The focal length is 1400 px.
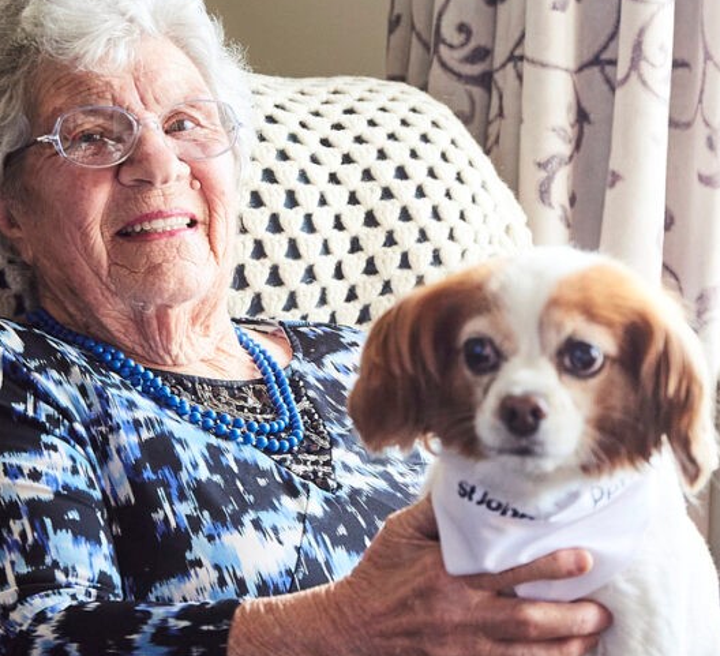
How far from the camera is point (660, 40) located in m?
1.81

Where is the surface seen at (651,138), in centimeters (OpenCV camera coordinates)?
(38, -24, 181)

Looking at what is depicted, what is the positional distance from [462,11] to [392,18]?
0.17 metres

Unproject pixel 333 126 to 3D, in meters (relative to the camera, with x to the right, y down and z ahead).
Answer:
(-0.03, -0.25, 1.77)

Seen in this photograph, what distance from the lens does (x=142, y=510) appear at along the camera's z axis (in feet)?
3.97

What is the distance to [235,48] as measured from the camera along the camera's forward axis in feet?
5.54

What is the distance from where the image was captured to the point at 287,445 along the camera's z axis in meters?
1.34

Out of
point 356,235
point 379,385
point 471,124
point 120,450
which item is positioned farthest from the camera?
point 471,124

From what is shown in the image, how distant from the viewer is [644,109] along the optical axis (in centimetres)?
181

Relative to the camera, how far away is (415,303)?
89 centimetres

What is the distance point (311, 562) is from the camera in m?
1.24

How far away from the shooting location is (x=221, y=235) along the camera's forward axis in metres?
1.45

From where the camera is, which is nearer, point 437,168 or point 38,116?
point 38,116

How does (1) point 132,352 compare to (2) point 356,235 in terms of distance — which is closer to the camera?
(1) point 132,352

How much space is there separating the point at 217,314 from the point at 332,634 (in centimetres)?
52

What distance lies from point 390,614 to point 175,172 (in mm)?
576

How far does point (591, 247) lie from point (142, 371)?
2.77ft

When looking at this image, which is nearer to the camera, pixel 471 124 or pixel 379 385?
pixel 379 385

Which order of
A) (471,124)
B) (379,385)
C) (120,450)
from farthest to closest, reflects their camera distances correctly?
(471,124), (120,450), (379,385)

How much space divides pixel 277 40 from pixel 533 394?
5.77 feet

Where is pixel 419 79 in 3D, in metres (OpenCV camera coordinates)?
(0.09, -0.36, 2.09)

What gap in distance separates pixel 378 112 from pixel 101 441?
0.73m

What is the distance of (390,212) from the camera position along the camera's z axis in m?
1.70
